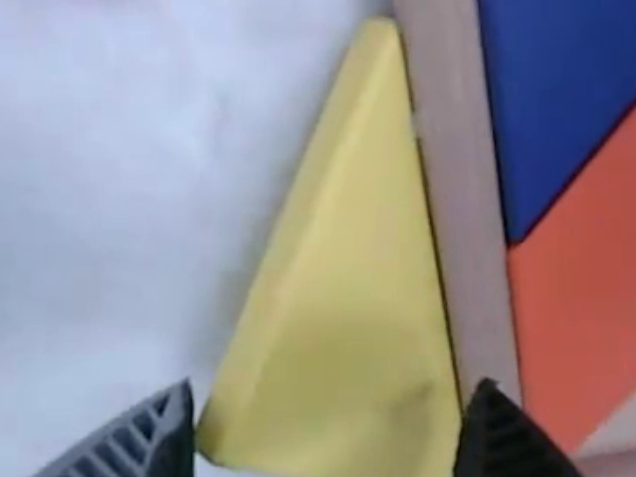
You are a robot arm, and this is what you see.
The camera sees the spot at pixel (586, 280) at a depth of 14.1 centimetres.
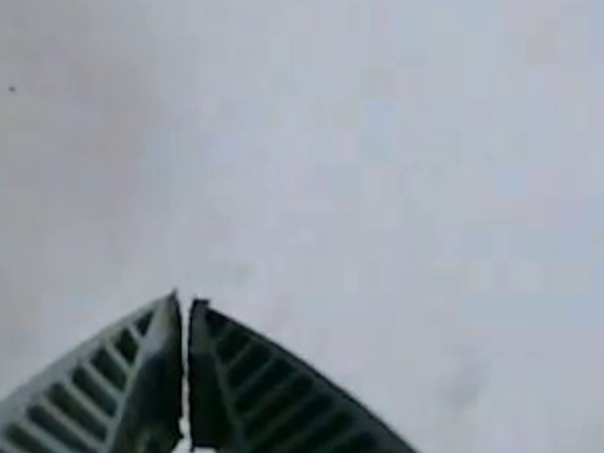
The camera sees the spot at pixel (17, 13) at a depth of 14.5 centimetres.
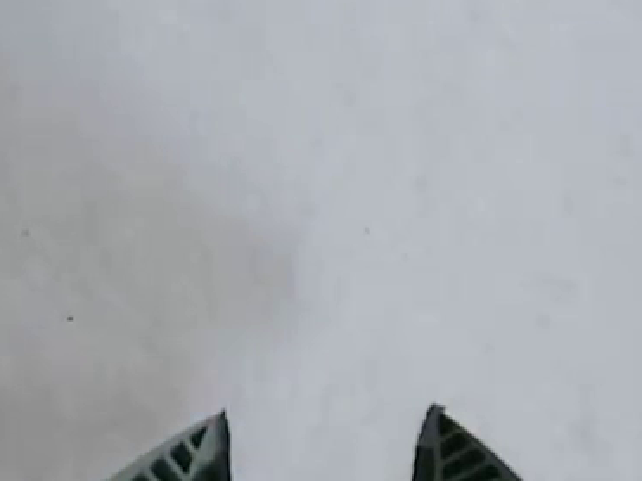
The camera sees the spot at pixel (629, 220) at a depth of 19.3 centimetres.
